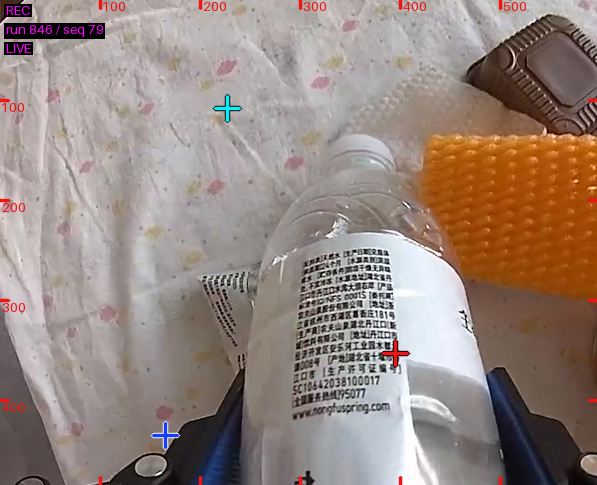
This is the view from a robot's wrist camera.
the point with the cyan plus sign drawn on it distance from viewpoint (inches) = 9
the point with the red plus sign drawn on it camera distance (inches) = 3
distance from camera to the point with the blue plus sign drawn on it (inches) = 8
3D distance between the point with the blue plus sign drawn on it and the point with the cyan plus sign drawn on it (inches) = 7
